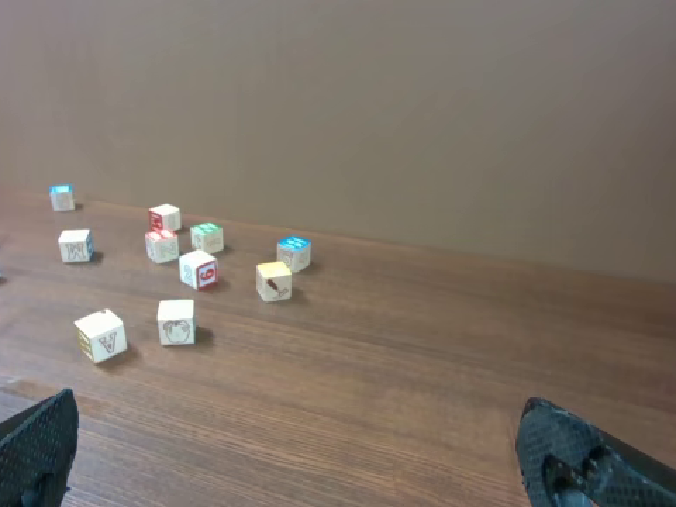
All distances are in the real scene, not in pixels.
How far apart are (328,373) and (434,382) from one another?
0.088 metres

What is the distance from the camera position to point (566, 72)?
0.518m

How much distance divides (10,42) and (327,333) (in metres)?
0.632

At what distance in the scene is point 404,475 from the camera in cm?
30.3

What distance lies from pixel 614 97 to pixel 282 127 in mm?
383

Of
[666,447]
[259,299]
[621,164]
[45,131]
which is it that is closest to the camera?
[666,447]

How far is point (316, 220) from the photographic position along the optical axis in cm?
65.1

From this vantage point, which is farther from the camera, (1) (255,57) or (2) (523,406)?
(1) (255,57)

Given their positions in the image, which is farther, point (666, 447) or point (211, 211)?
point (211, 211)

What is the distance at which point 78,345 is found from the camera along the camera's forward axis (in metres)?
0.386

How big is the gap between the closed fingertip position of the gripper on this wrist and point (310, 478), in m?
0.227

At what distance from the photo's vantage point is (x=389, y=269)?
56.8 cm

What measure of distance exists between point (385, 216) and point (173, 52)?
35.6cm

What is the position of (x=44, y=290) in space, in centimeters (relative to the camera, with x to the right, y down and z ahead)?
(-31.1, 4.0, 45.7)

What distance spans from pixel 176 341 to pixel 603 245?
20.36 inches

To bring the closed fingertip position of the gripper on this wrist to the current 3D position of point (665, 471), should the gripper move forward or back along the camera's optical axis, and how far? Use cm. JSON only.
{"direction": "back", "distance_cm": 2.6}

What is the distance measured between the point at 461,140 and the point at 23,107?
650 mm

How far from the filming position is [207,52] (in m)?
0.577

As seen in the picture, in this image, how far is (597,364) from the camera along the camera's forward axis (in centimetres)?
43.1

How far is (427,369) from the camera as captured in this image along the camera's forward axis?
0.401 meters

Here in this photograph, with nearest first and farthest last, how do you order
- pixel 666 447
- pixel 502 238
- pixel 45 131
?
pixel 666 447
pixel 502 238
pixel 45 131

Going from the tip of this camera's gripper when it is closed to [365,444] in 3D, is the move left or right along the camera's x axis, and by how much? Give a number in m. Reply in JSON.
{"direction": "right", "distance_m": 0.027}

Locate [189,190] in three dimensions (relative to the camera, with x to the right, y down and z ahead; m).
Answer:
(-0.224, -0.094, 0.670)

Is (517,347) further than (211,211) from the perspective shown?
No

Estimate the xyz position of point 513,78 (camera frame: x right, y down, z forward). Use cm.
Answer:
(19.6, -19.8, 53.0)

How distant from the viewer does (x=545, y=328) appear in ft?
1.563

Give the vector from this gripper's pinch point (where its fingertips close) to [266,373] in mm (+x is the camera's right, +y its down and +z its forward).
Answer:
(-51, 66, 283)
